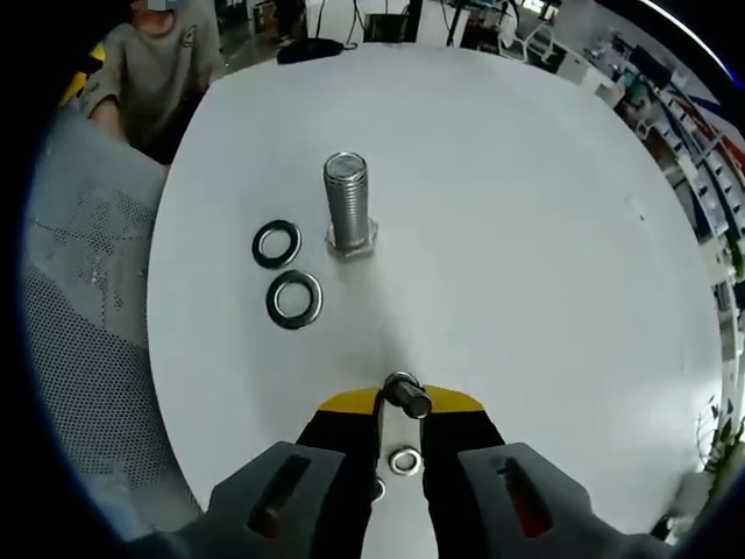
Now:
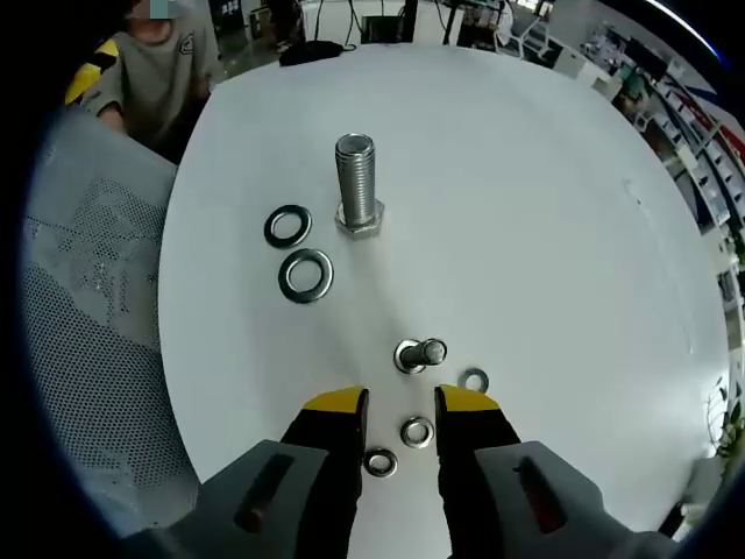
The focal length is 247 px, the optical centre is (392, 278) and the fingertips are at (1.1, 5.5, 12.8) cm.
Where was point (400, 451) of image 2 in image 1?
[388, 478]
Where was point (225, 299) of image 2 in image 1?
[213, 319]
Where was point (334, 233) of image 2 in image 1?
[325, 254]
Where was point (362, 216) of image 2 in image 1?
[354, 238]
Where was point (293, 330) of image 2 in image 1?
[282, 355]
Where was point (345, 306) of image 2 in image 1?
[334, 333]
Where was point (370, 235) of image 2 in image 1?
[363, 257]
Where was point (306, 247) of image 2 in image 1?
[295, 268]
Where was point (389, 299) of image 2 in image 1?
[381, 324]
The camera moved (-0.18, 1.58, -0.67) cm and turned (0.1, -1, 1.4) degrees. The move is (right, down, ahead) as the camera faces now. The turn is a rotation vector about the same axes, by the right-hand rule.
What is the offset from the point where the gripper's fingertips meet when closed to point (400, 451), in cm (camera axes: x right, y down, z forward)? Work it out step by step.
Same point in image 1: (388, 478)
Lens distortion: too large to triangulate
Depth by eye: about 11.4 cm
Right of the camera: about 0.4 cm
Down from the camera: about 9.8 cm
Offset = (right, down, depth) - fingertips = (0.4, 9.8, 11.4) - (1.1, 5.5, 12.8) = (-0.7, 4.3, -1.4) cm
Between the fingers? no
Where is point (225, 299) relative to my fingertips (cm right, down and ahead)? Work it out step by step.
Same point in image 1: (213, 319)
Lens distortion: too large to triangulate
Depth by eye: about 13.7 cm
Right of the camera: about -11.2 cm
Down from the camera: about 1.4 cm
Offset = (right, down, depth) - fingertips = (-11.2, 1.4, 13.7) - (1.1, 5.5, 12.8) = (-12.3, -4.1, 0.9) cm
Between the fingers? no
